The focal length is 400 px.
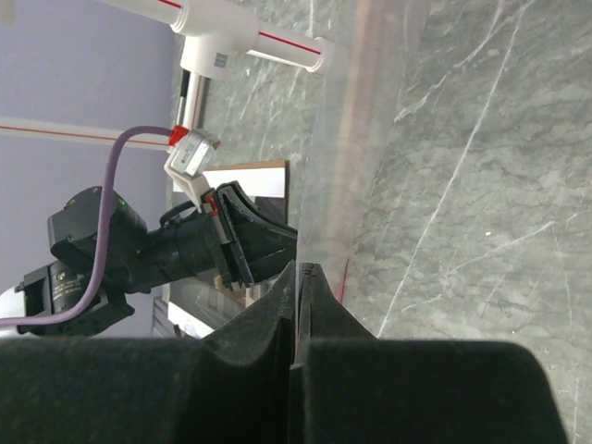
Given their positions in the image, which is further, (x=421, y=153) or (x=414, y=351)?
(x=421, y=153)

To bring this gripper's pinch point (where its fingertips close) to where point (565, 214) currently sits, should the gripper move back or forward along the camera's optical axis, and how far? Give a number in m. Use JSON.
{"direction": "forward", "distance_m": 0.103}

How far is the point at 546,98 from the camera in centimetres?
26.2

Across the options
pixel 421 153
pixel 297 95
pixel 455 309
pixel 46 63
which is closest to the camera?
pixel 455 309

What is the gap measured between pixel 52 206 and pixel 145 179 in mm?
176

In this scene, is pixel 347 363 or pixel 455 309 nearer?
pixel 347 363

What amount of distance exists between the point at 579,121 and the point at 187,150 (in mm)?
305

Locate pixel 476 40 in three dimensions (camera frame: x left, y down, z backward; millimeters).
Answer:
(-141, -142, -303)

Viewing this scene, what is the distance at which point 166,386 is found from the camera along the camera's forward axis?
0.03 metres

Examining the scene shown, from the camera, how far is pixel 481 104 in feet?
0.98

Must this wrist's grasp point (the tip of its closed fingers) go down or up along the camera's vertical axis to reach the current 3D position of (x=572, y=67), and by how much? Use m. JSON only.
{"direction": "up", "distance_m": 0.118}

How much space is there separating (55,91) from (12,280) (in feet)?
1.17

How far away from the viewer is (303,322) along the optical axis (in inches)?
3.53

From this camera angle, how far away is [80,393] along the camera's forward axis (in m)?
0.03

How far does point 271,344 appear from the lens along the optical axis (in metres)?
0.07

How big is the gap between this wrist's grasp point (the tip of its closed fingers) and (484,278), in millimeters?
206

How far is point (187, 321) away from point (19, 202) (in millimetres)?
369

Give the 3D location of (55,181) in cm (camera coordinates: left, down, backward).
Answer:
(44.9, -7.6, -77.6)

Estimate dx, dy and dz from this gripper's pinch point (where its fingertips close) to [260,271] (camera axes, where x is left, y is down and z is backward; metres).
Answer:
(0.038, 0.031, -0.255)

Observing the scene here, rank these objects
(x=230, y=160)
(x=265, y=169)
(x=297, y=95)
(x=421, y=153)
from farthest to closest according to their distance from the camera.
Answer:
(x=230, y=160)
(x=265, y=169)
(x=297, y=95)
(x=421, y=153)

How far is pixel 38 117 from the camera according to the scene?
74.6cm

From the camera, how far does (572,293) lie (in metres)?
0.25

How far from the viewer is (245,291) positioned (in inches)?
23.11

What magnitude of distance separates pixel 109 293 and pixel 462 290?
31.9 centimetres

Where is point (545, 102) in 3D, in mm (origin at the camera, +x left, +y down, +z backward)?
(-171, -82, -262)

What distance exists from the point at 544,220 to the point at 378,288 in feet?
0.54

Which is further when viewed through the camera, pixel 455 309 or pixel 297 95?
pixel 297 95
